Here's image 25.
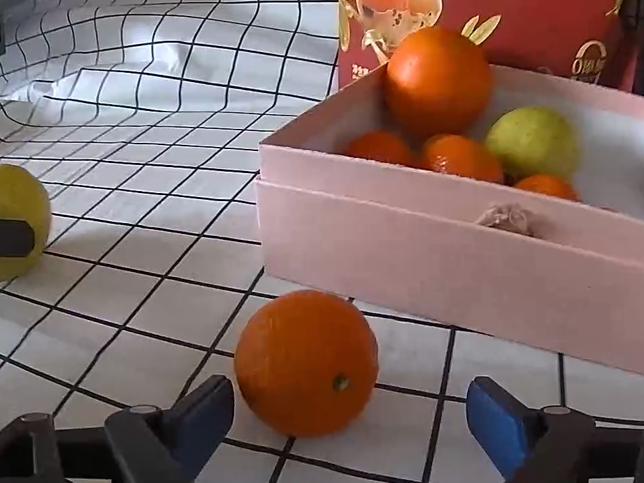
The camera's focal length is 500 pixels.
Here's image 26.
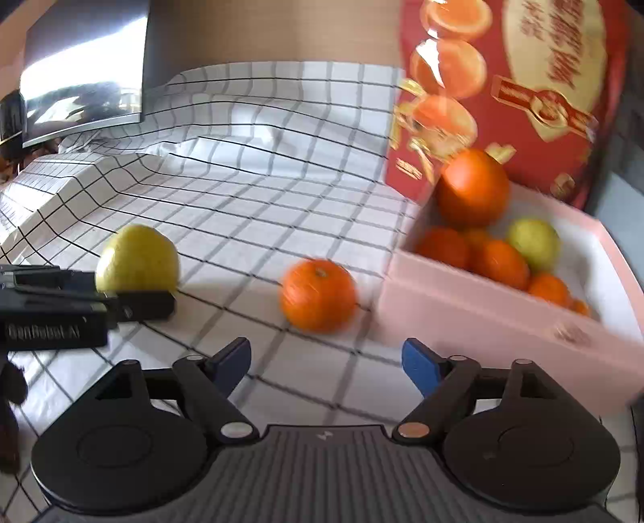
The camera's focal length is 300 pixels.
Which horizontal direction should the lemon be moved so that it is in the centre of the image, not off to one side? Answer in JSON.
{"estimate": "right"}
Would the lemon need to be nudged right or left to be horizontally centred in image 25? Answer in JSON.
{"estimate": "left"}
